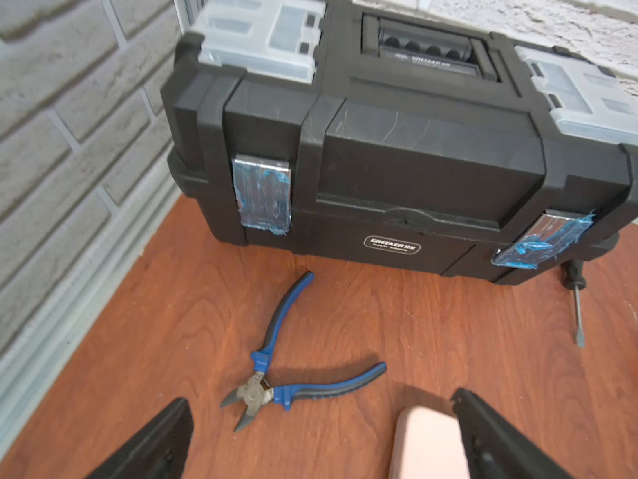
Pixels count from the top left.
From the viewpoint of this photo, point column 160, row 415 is 3 inches away.
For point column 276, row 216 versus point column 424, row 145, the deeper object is point column 276, row 216.
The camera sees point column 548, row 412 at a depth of 11 inches.
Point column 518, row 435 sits 3 inches from the camera.
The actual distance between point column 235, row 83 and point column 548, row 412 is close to 16 inches.
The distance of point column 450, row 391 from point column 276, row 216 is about 9 inches.
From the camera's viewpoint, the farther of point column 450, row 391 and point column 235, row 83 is point column 450, row 391.
